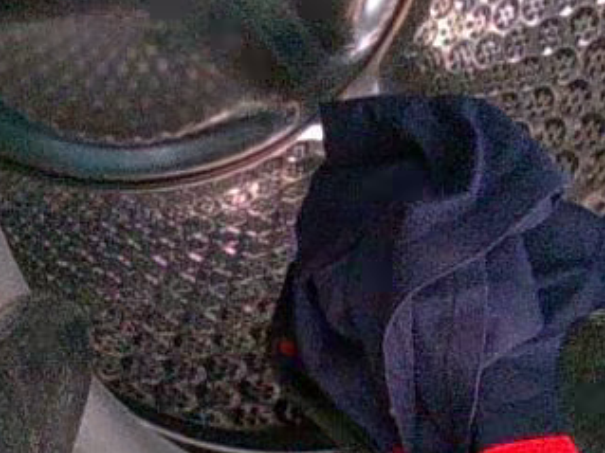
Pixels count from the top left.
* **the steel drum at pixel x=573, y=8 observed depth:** 21 inches
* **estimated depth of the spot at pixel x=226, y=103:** 26 inches
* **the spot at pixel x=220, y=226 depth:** 23 inches
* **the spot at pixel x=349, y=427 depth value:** 13 inches
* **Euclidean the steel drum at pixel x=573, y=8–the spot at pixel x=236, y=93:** 11 inches
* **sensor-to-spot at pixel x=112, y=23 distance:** 23 inches
